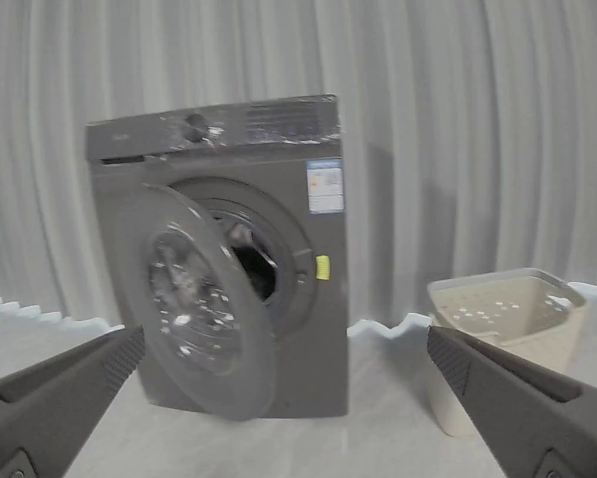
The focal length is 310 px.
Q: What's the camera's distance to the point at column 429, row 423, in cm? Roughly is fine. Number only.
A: 76
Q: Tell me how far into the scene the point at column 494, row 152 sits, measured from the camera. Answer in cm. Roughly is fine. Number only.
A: 96
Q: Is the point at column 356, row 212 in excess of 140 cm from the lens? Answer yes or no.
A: no
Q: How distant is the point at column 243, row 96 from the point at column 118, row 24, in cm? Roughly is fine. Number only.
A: 58
